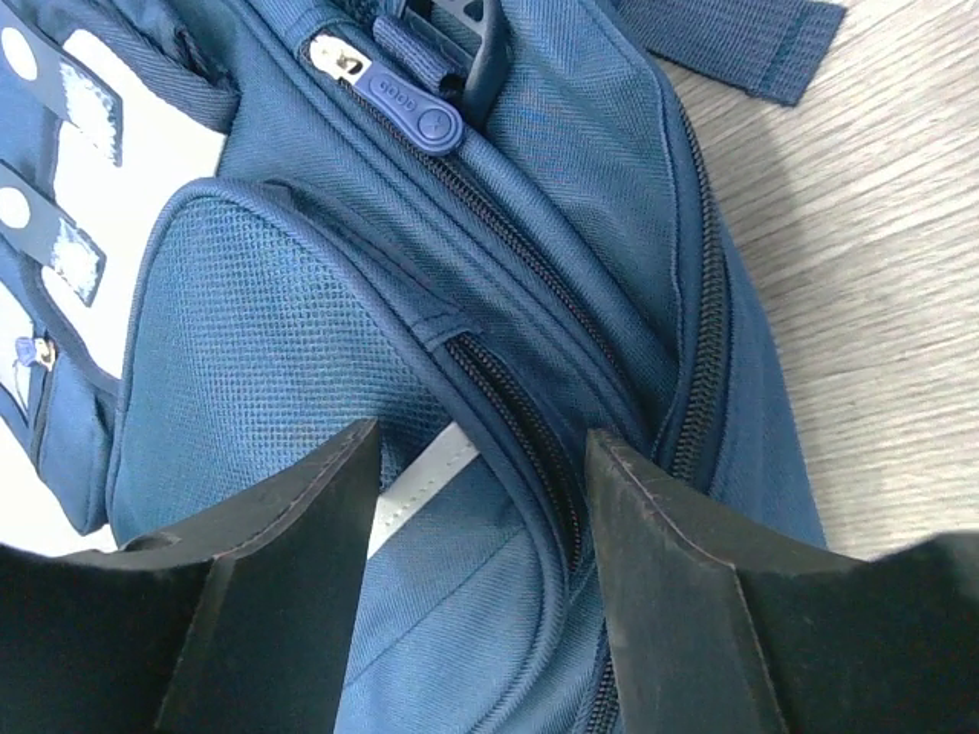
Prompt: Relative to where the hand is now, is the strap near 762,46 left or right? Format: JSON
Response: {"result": "right"}

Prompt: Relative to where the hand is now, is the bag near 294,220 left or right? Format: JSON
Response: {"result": "left"}

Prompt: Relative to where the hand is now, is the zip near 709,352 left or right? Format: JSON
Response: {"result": "right"}

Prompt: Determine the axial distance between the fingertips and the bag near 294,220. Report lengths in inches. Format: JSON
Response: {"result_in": 1}

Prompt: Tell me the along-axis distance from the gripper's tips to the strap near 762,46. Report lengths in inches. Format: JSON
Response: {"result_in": 4}

